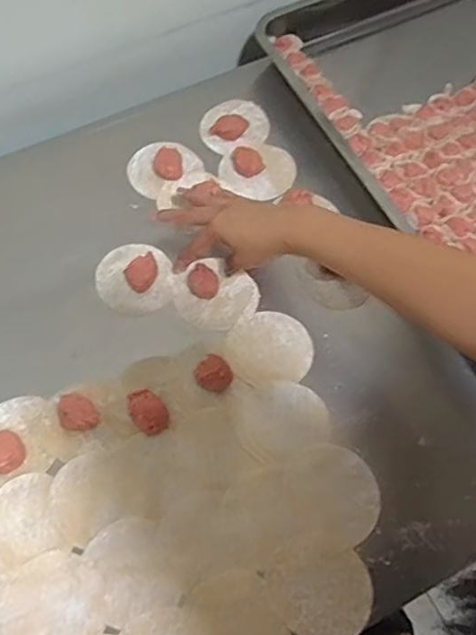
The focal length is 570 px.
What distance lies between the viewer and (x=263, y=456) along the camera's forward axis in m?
0.525

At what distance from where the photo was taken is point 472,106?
2.189ft

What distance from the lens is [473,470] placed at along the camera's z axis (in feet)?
1.731

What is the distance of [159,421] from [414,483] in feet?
0.777

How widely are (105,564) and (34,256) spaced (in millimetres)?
521

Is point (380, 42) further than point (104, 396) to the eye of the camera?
Yes

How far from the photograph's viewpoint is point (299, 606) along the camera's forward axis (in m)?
0.478

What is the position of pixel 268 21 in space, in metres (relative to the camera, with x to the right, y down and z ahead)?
(0.038, -0.374, 0.703)

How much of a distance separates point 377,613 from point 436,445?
15.4cm

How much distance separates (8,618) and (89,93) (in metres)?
0.677

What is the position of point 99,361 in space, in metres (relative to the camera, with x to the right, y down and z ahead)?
(-0.223, 0.071, 0.908)

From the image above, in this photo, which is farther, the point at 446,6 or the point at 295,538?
the point at 446,6

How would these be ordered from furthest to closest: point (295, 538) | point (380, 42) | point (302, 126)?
1. point (380, 42)
2. point (302, 126)
3. point (295, 538)

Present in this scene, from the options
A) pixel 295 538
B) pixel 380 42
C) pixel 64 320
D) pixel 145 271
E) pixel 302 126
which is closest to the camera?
pixel 295 538

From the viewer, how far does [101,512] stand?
0.502m

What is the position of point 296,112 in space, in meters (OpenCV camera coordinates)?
(0.071, -0.251, 0.685)

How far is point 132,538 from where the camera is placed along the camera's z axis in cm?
49.5

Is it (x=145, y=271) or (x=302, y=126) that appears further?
(x=302, y=126)

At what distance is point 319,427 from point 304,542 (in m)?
0.101

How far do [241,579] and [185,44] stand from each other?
26.36 inches

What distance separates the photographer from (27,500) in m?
0.507

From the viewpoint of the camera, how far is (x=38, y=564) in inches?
19.12

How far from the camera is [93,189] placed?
844mm
